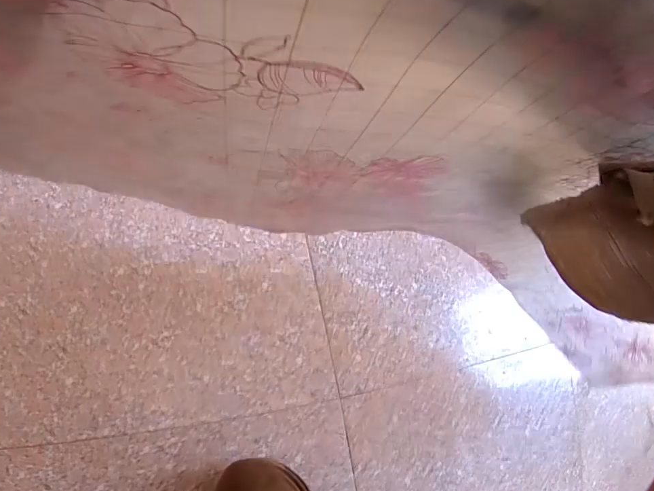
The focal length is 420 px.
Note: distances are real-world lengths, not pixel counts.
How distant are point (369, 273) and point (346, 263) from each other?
0.158 feet

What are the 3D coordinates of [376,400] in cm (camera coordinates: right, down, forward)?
(8.9, 25.8, 67.1)

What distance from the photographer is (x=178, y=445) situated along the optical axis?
1.793 feet

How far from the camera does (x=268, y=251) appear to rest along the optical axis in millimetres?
708

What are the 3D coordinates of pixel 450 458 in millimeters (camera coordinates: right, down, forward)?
(241, 375, 673)

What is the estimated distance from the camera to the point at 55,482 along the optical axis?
458mm

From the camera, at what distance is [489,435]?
721mm

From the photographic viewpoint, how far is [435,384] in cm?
72.2

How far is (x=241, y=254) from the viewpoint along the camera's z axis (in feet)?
2.272

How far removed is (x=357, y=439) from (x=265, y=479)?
211 mm

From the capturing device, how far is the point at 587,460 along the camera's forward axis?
79.6 centimetres

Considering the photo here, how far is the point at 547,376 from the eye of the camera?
0.823 meters

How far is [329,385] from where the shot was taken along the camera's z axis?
0.654m

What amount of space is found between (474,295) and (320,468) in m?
0.462

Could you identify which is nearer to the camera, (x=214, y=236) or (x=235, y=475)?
(x=235, y=475)

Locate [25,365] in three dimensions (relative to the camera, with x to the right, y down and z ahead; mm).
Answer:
(-473, 172, 510)

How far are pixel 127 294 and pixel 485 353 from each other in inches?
26.84

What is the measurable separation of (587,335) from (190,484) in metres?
0.685

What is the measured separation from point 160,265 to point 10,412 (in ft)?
1.157
